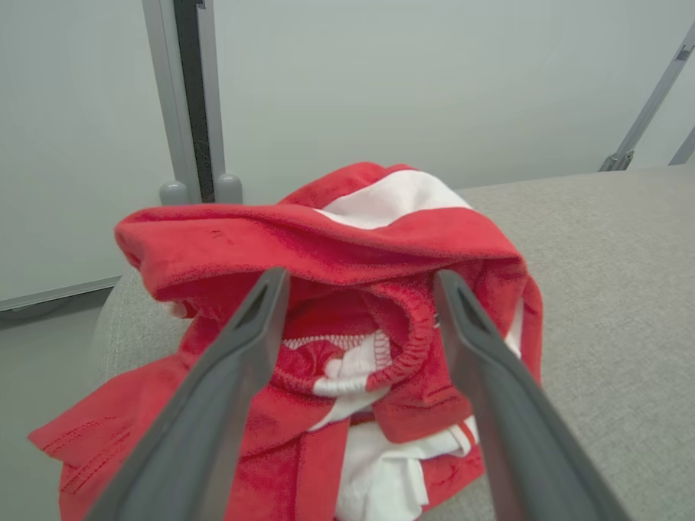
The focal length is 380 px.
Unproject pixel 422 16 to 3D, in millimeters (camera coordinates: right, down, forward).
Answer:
(110, -360, 539)

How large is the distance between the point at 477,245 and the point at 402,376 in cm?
5.1

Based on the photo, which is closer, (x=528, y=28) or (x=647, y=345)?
(x=647, y=345)

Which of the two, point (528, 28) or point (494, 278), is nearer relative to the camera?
point (494, 278)

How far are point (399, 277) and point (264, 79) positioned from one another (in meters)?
0.48

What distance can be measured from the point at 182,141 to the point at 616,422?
56.7cm

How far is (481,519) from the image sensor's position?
0.16 m

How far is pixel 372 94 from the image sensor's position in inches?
23.40

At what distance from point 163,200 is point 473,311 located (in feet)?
1.90

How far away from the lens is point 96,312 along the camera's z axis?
25.90 inches

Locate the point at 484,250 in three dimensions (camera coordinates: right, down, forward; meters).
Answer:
(0.044, -0.003, 0.117)

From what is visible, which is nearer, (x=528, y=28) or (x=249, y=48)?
(x=249, y=48)

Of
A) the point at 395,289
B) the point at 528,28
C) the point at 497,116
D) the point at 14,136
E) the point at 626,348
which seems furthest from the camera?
the point at 497,116

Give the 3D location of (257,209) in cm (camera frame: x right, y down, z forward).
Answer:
(-3.3, -1.9, 13.6)

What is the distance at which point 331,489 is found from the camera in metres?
0.13

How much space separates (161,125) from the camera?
50.2cm

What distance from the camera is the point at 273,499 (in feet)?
0.43

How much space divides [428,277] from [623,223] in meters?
0.35

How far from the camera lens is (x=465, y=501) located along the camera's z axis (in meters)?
0.17

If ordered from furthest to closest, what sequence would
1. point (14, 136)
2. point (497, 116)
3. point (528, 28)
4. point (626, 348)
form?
point (497, 116)
point (528, 28)
point (14, 136)
point (626, 348)

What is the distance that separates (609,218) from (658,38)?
718mm

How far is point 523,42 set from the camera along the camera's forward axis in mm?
635

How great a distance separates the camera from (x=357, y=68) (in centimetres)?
55.6
